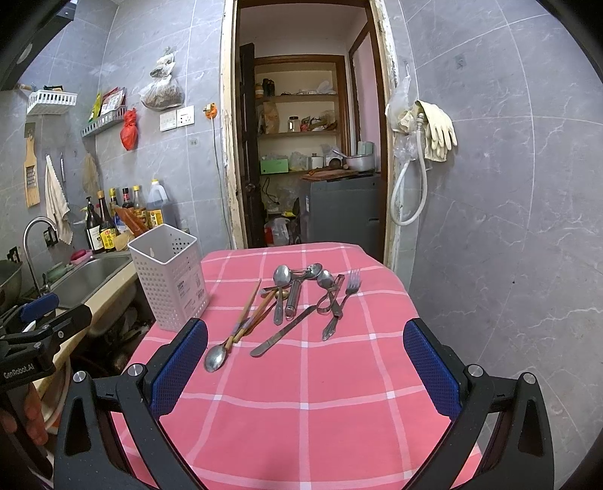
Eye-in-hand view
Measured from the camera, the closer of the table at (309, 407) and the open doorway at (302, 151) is the table.
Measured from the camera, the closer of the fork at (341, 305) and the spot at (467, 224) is the fork at (341, 305).
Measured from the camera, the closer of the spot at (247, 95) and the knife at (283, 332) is the knife at (283, 332).
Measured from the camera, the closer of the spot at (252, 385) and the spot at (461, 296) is the spot at (252, 385).
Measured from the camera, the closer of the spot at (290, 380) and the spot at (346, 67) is the spot at (290, 380).
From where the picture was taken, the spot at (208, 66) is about 26.9 inches away.
